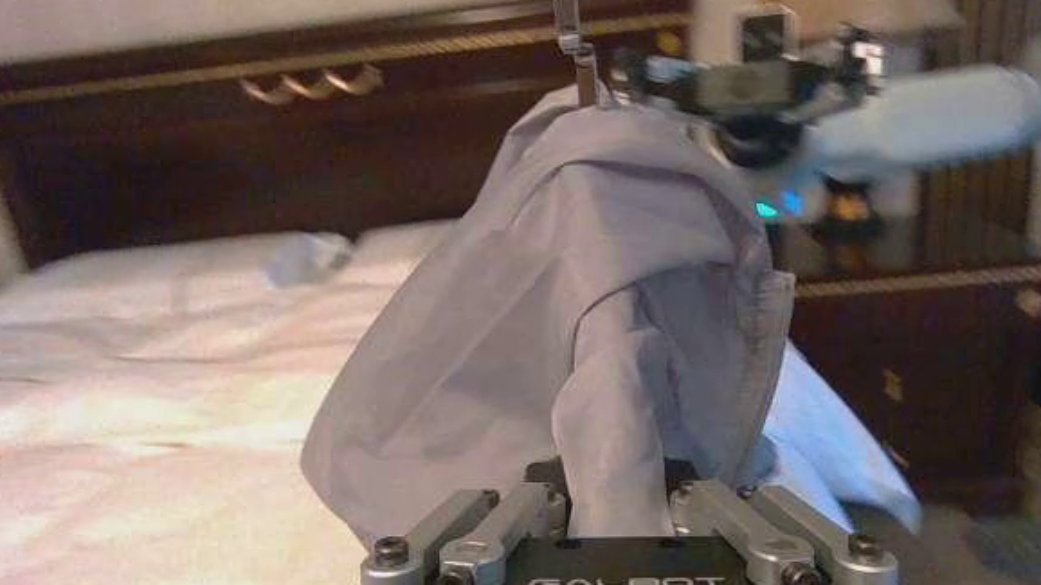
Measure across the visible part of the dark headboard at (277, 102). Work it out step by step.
Actual span ~ 50.2 cm
Edges: (269, 33), (294, 228)
Span in the image = sqrt((294 - 269)**2 + (228 - 33)**2) = 197 px
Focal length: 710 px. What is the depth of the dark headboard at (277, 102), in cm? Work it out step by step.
Distance from the camera = focal length * actual span / span in the image = 710 * 50.2 / 197 = 180.9 cm
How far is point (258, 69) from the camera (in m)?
1.813
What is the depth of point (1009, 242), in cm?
148.6
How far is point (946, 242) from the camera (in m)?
1.538
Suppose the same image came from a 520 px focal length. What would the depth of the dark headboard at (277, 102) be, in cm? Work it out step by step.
Distance from the camera = focal length * actual span / span in the image = 520 * 50.2 / 197 = 132.5 cm
